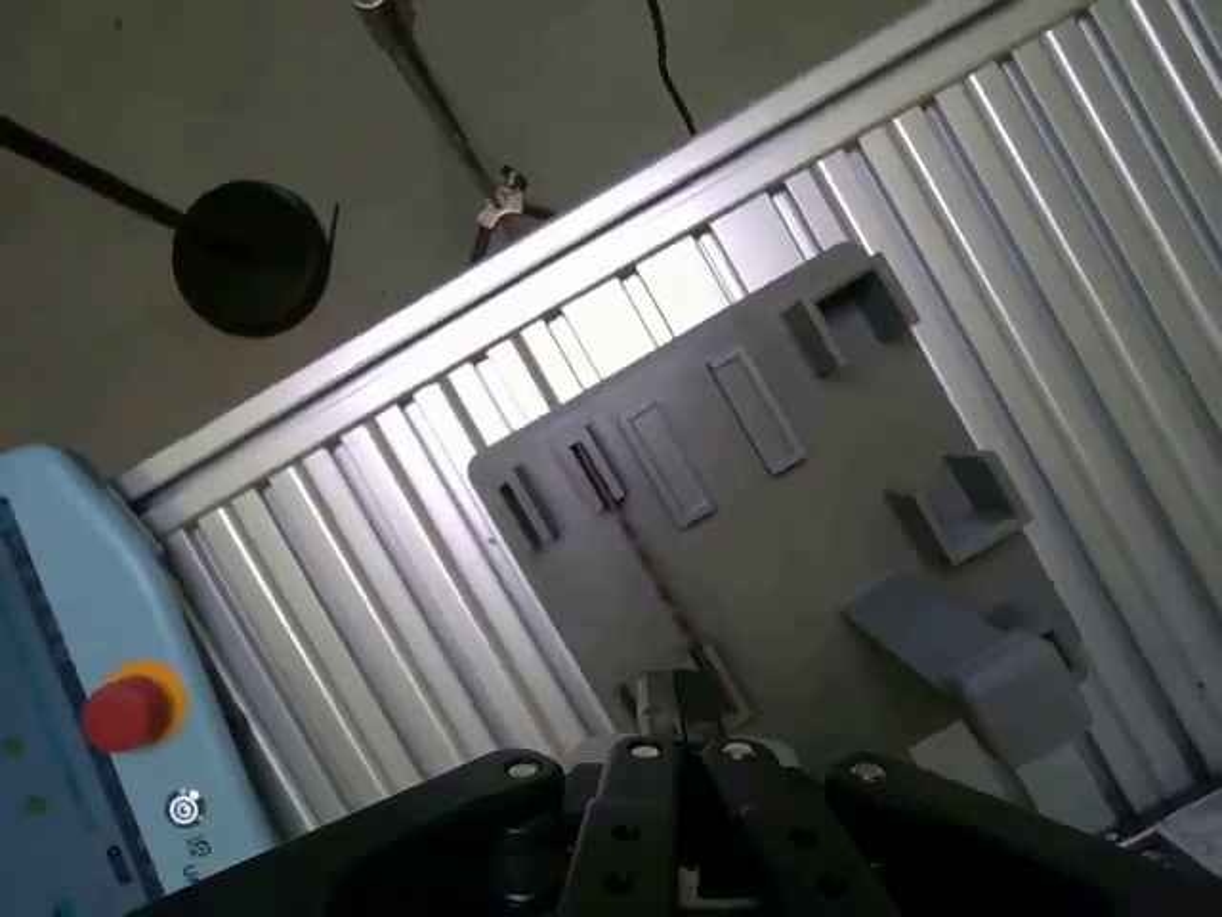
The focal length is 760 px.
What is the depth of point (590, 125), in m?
1.138
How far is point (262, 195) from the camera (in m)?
1.127
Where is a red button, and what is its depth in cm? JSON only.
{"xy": [128, 711], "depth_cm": 30.6}
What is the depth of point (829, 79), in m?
0.344
